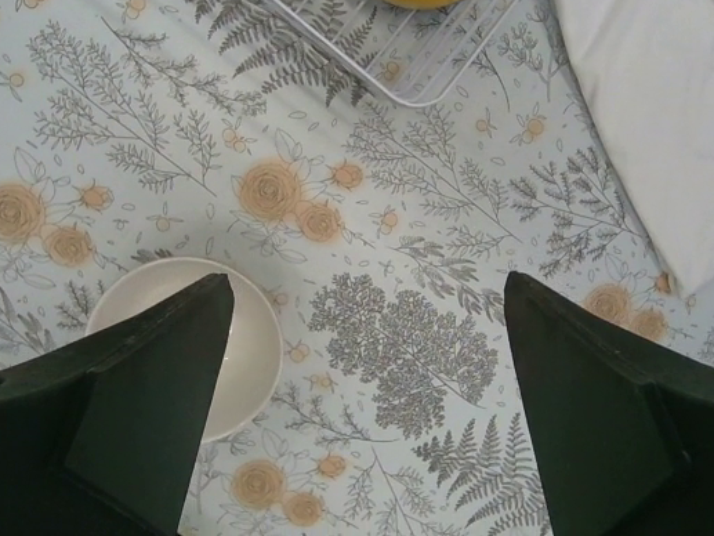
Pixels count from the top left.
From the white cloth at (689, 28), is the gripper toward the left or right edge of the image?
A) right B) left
B
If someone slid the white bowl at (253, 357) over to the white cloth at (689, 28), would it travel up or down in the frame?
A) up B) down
A
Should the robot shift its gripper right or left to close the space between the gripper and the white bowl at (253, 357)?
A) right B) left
B
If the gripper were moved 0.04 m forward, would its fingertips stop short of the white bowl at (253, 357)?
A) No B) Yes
B
